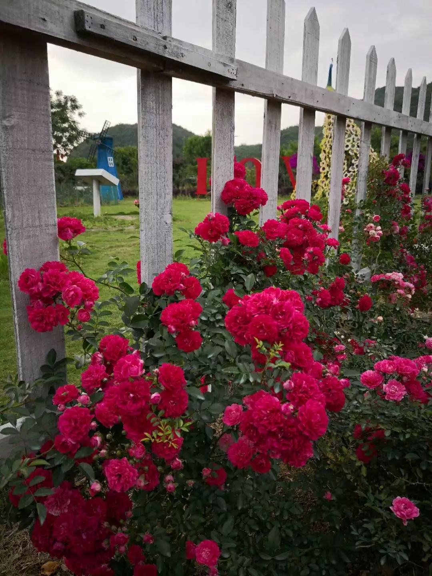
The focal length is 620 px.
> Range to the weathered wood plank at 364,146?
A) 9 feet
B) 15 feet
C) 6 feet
A) 9 feet
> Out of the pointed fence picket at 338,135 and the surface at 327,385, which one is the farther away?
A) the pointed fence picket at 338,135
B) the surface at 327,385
A) the pointed fence picket at 338,135
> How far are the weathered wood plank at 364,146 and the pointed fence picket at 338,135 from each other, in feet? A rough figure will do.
1 foot
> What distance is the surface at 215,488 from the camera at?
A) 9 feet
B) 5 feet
B) 5 feet
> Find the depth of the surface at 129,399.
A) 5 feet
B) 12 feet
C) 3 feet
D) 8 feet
A) 5 feet
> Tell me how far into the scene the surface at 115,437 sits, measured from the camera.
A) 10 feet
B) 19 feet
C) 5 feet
C) 5 feet
